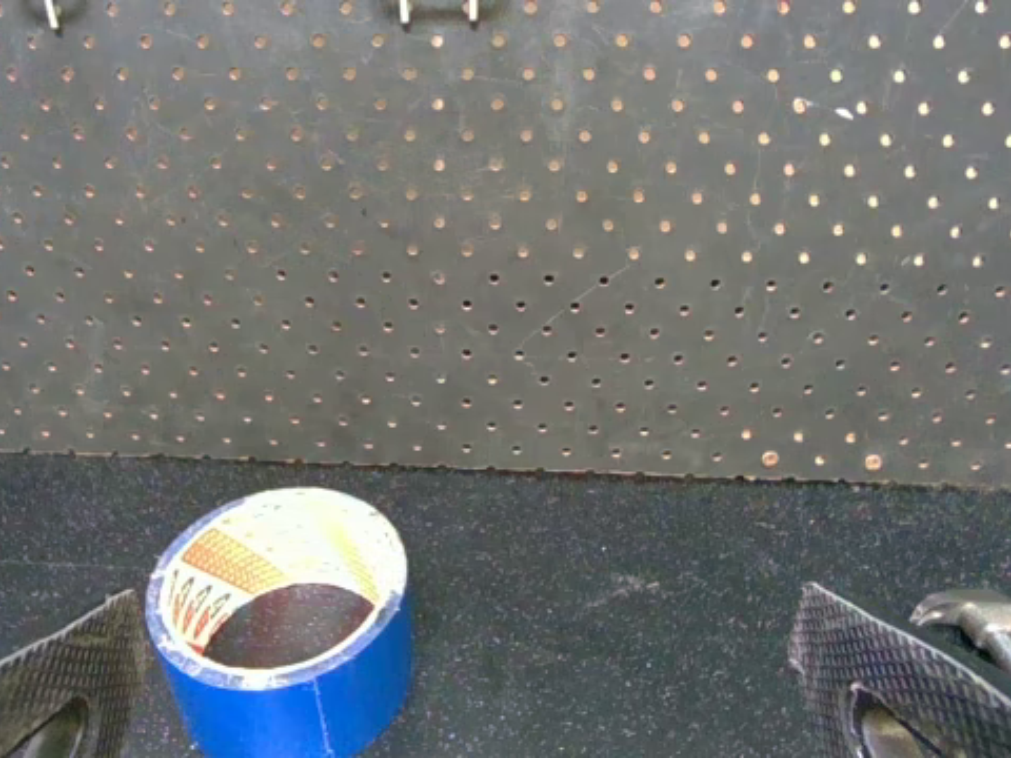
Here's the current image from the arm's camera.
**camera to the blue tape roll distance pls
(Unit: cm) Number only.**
21.8

